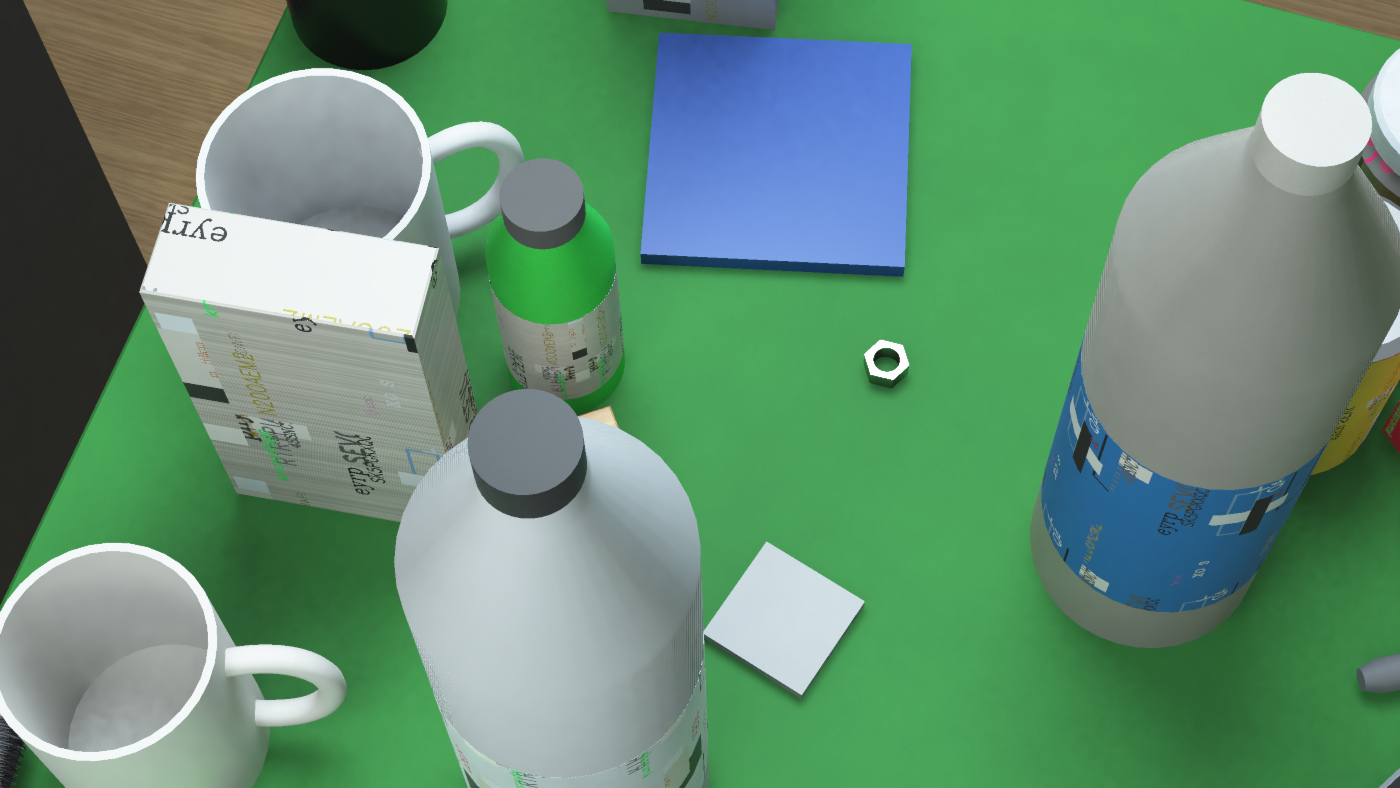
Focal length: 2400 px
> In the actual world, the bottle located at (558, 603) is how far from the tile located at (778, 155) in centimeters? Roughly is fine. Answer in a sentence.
The straight-line distance between the bottle located at (558, 603) and the tile located at (778, 155) is 39 cm.
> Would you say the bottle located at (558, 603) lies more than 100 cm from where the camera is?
nope
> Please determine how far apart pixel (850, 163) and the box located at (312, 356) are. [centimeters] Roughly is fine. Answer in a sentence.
The distance of pixel (850, 163) from the box located at (312, 356) is about 28 cm.
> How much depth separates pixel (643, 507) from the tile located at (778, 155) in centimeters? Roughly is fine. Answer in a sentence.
The extra depth of the tile located at (778, 155) over pixel (643, 507) is 34 cm.
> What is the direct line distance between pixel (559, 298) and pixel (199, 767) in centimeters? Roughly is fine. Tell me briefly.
Straight-line distance, pixel (559, 298) to pixel (199, 767): 21 cm.
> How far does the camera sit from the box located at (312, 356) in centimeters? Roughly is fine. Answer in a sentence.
The box located at (312, 356) appears at a camera distance of 81 cm.
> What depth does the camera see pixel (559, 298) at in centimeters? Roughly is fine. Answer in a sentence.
Looking through the camera, pixel (559, 298) is about 88 cm away.
